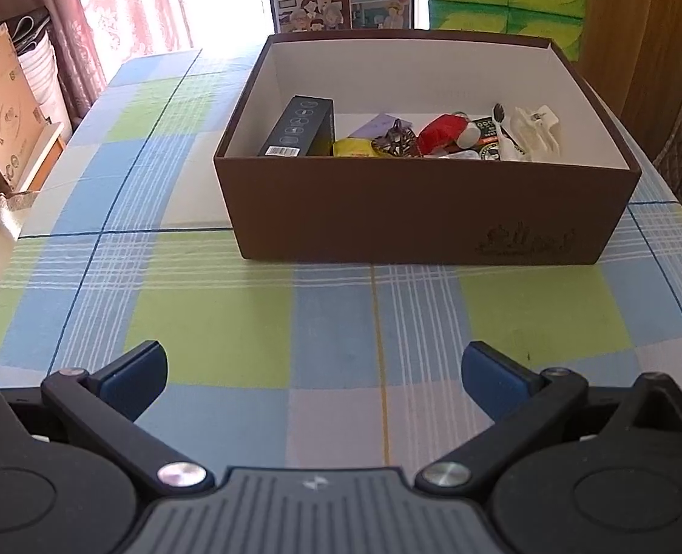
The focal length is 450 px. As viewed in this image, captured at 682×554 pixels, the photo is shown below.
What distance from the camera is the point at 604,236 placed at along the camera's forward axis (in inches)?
14.01

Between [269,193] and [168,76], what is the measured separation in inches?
18.54

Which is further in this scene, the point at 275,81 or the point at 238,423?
the point at 275,81

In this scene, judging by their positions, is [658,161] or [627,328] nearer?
[627,328]

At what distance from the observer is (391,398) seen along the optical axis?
1.071 feet

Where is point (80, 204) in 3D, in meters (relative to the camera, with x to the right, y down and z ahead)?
(-0.314, -0.082, 0.477)

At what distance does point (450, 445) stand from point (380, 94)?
16.17 inches

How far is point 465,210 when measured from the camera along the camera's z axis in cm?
34.3

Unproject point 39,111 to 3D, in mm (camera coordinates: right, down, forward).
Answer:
(-1015, -537, 1199)

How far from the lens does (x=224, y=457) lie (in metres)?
0.300

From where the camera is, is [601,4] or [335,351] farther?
[601,4]

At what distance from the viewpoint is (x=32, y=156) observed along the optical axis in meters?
1.131

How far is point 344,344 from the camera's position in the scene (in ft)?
1.175

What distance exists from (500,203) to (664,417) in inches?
11.04

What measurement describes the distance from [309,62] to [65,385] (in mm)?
494

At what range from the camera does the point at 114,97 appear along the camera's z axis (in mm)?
629

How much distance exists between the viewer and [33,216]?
0.469 meters
